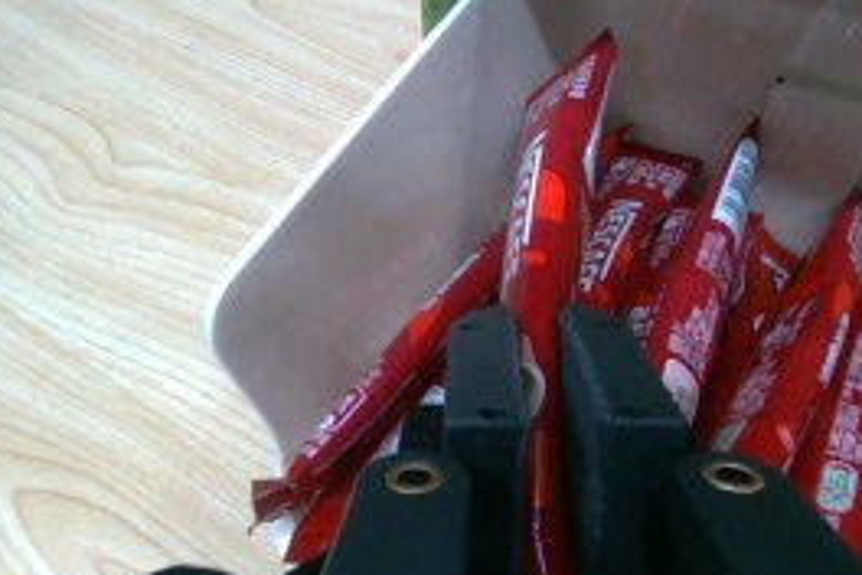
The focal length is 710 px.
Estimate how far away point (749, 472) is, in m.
0.07
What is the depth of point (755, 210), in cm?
19.6
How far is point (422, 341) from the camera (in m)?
0.15
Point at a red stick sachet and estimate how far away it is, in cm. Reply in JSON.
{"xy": [690, 312], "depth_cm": 14.0}
